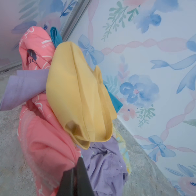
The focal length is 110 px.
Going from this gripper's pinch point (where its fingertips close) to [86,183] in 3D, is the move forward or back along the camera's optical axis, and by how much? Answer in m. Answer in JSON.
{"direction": "back", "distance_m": 0.027}

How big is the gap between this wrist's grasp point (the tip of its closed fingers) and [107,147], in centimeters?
31.4

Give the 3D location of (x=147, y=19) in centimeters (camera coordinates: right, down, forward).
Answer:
(15.8, -24.3, 41.5)

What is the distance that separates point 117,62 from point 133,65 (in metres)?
0.07

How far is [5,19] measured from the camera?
22.0cm

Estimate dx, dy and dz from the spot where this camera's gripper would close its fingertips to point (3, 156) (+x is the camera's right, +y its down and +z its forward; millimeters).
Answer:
(-185, 67, 109)

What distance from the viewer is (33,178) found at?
0.23m

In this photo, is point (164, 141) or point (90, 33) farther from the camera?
point (164, 141)

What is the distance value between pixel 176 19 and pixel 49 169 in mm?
500

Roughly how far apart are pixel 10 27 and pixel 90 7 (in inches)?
12.31

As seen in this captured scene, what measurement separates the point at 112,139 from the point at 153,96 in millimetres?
257

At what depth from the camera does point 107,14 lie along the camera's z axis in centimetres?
43.4

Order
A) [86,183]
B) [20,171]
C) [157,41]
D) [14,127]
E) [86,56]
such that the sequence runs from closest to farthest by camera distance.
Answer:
[86,183], [20,171], [14,127], [157,41], [86,56]

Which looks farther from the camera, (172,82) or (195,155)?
(195,155)

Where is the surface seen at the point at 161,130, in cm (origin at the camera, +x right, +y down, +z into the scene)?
(28.6, 14.4, 58.7)

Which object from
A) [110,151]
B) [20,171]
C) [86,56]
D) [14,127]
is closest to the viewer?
[20,171]

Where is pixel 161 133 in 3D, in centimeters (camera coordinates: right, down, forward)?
(29.2, 15.8, 59.4)

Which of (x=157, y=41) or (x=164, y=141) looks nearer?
(x=157, y=41)

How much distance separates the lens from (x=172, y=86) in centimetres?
48.9

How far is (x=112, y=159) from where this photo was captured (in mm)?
369

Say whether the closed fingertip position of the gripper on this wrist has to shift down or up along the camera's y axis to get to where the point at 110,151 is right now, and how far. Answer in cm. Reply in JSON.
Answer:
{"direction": "down", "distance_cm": 11.4}

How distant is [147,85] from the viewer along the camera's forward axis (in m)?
0.51

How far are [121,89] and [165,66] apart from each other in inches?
6.79

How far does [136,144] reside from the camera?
61.0cm

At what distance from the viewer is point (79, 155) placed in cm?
9.5

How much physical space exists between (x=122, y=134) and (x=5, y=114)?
1.617 feet

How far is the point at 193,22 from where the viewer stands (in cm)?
39.4
